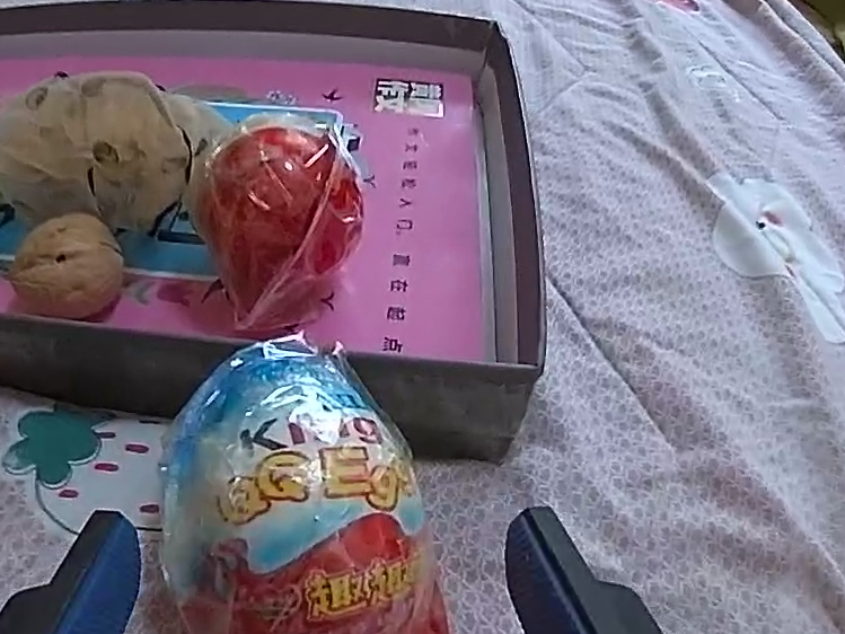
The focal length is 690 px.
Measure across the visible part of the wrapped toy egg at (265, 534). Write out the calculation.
True size: about 5.0 cm
Endpoints: (159, 554), (423, 505)
Apparent size = sqrt((423 - 159)^2 + (554 - 505)^2) = 269 px
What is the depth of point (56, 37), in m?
0.328
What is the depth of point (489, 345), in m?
0.196
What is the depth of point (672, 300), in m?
0.216
